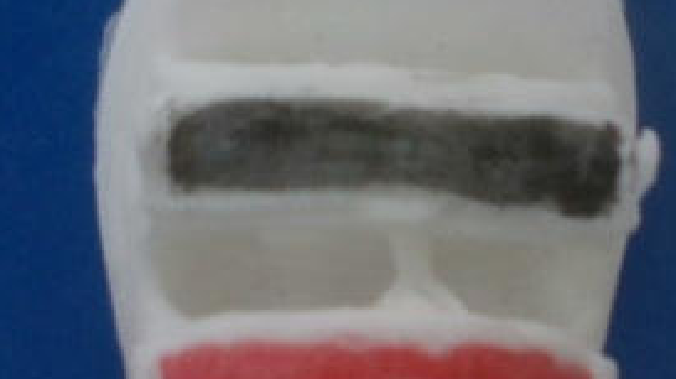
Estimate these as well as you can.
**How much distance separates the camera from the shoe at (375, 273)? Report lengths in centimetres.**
9.9

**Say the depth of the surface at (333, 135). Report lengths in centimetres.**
9.6

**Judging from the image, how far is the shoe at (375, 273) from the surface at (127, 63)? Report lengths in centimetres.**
3.2

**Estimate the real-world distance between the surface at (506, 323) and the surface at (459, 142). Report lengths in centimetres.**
1.7

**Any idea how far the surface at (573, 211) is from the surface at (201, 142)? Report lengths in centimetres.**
3.4

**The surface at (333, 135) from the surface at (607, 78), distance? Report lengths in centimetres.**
3.0

